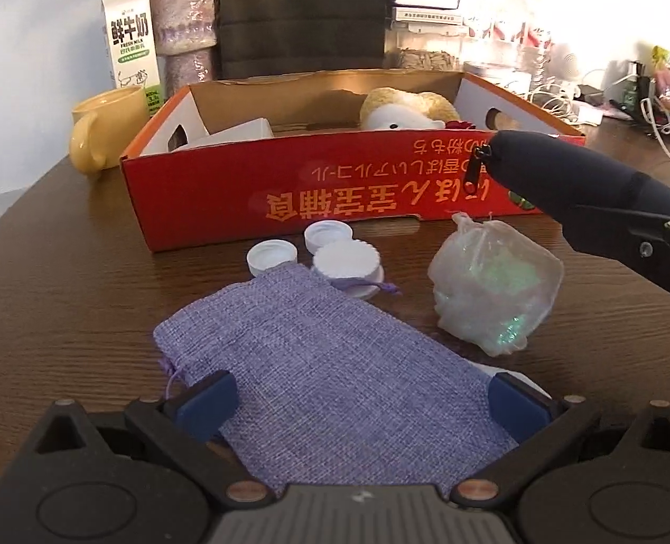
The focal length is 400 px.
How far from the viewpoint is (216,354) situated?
16.0 centimetres

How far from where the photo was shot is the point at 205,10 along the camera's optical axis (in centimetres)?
49.5

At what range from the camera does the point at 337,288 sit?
210mm

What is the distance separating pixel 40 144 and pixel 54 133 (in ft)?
0.189

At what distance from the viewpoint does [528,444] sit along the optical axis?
6.8 cm

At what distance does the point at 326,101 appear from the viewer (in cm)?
42.1

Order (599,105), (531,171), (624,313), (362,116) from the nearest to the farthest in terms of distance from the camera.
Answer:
(531,171) → (624,313) → (362,116) → (599,105)

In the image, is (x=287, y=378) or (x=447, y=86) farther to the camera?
(x=447, y=86)

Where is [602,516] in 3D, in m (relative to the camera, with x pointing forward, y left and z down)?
(0.041, -0.041, 0.038)

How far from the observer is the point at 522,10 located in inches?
21.34

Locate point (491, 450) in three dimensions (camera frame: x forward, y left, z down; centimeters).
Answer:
(12.4, -5.5, 6.5)

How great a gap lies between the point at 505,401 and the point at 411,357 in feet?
0.162

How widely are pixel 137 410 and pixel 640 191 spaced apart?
0.581 feet

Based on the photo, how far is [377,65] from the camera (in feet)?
1.797

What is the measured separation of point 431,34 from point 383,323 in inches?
20.52

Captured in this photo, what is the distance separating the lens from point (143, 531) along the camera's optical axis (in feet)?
0.146

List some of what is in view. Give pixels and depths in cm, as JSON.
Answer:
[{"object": "white-and-yellow plush toy", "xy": [409, 111], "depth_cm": 32.9}]

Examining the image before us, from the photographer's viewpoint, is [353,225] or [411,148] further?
[353,225]
